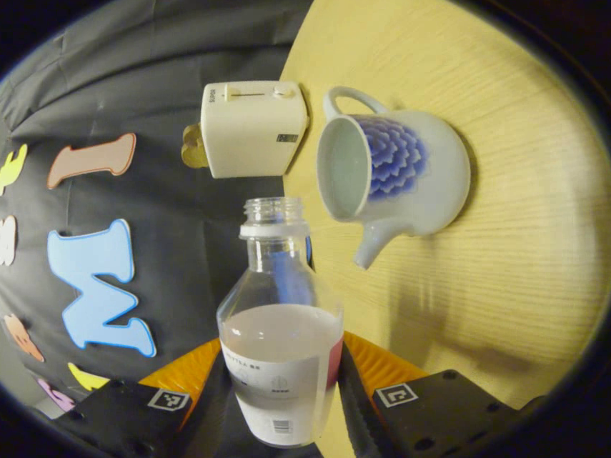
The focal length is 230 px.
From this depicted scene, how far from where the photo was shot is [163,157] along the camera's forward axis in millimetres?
444

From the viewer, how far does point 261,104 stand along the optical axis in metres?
0.260

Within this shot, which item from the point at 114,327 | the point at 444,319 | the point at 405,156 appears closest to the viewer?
the point at 405,156

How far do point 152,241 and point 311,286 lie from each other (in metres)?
0.458

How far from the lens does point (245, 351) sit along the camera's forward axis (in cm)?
8.4

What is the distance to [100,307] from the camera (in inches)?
13.85

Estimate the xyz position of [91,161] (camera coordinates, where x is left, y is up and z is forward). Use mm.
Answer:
(553, 216, 379)

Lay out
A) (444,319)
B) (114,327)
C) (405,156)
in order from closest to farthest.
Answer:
1. (405,156)
2. (444,319)
3. (114,327)

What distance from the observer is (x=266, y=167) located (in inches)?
15.79

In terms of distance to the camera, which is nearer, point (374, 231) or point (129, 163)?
point (374, 231)

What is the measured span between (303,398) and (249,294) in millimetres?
69

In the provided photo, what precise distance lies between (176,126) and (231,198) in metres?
0.276

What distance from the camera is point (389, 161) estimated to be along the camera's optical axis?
0.278 ft

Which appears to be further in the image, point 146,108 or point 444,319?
point 146,108

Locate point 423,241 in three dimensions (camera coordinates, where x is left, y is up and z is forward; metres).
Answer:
(-0.083, -0.009, 0.144)

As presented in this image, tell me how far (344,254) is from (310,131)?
0.676 feet

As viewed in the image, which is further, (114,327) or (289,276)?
(114,327)

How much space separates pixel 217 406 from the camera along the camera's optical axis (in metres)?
0.065

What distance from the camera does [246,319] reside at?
90 mm

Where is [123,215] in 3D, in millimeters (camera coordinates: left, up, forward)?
(411, 41, 401)

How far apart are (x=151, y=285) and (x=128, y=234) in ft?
0.470

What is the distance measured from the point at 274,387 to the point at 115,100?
32.62 inches

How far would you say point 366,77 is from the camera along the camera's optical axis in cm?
16.1
